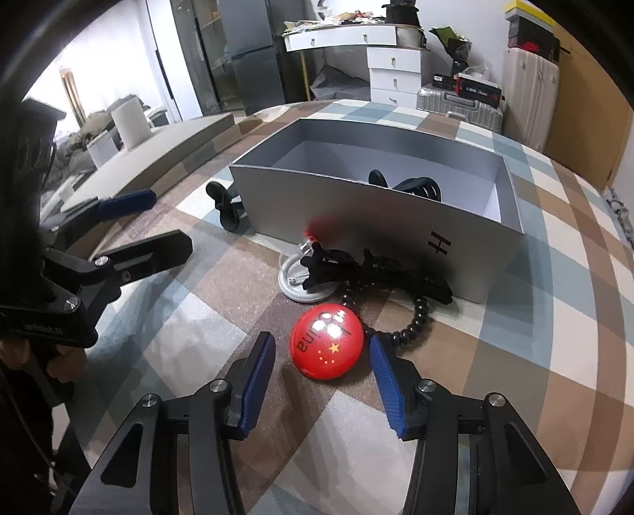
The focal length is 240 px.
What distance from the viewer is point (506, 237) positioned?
0.09 m

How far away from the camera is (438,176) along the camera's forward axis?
0.18 meters

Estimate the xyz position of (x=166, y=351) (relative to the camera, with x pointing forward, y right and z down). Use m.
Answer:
(0.138, -0.109, 0.053)

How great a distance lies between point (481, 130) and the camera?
319 millimetres

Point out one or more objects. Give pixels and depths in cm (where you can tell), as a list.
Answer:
- disc [305,273]
- round badge [327,345]: 12.0 cm
- beaded bracelet [412,317]

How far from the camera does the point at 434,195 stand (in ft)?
0.48

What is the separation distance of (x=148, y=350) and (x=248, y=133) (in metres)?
0.37

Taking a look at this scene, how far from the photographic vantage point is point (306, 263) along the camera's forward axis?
0.14 meters

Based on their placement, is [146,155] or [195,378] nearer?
[195,378]

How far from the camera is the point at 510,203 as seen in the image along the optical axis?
0.359 feet

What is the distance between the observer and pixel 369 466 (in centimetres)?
9.2

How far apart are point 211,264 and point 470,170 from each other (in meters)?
0.22

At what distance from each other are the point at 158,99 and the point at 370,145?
348.2 centimetres

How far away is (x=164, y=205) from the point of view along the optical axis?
253 mm

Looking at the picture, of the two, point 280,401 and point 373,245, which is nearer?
point 280,401

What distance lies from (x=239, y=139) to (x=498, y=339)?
1.418ft

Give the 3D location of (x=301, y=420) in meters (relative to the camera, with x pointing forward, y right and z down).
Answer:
(0.110, -0.012, 0.075)
